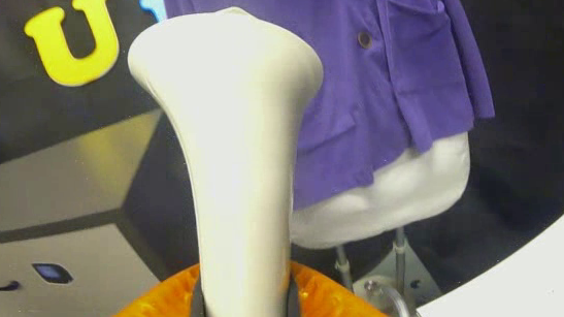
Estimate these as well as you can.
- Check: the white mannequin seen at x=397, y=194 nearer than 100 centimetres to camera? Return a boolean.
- true
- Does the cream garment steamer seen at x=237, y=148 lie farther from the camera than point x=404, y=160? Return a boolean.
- false
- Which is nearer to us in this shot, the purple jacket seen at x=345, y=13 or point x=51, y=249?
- point x=51, y=249
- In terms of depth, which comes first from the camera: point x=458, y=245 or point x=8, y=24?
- point x=8, y=24
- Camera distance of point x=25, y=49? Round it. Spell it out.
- seventy-nine centimetres
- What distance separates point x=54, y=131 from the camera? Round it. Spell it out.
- eighty-nine centimetres
